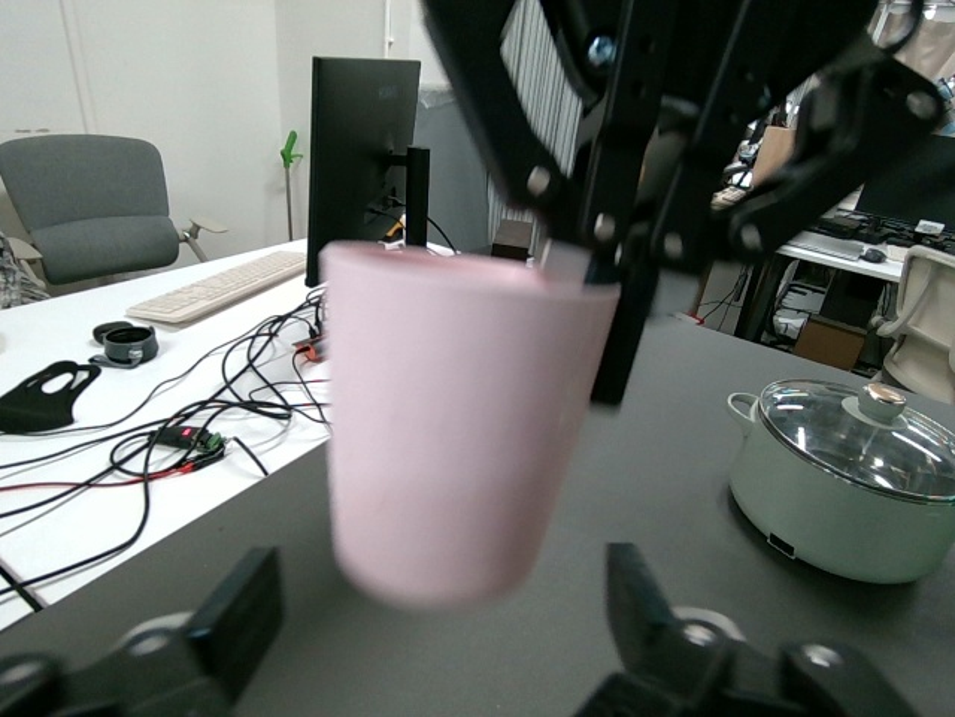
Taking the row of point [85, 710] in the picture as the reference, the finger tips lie above it.
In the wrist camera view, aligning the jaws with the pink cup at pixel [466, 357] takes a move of 7 mm to the right and 67 mm up.
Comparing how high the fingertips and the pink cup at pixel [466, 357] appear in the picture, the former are lower.
